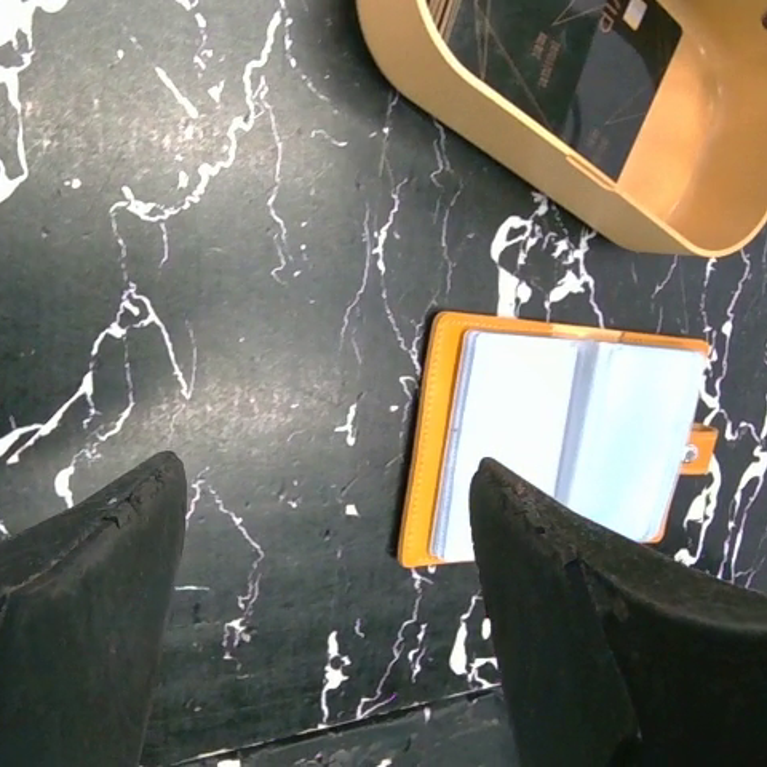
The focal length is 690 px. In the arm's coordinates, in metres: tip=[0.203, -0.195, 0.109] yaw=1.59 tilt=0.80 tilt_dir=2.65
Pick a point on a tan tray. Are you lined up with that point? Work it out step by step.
Tan tray: pixel (689, 200)
Where the gripper would land, going straight down: (200, 390)
Error right in the picture: about 0.215 m
Error up in the picture: about 0.069 m
Picture right, in the arm's axes = (cos(yaw), sin(yaw)) = (cos(1.59), sin(1.59)) = (-0.019, 1.000)
Picture up, in the arm's axes = (-sin(yaw), cos(yaw)) = (-1.000, -0.019)
Move = error right * picture right + error up * picture up = 0.215 * (-0.019, 1.000) + 0.069 * (-1.000, -0.019) = (-0.073, 0.214) m
Target = tip + move = (0.203, -0.195) + (-0.073, 0.214) = (0.130, 0.019) m
Distance to move = sqrt((-0.073)^2 + 0.214^2) = 0.226 m
Lined up (within 0.02 m)? 0.226 >= 0.02, so no
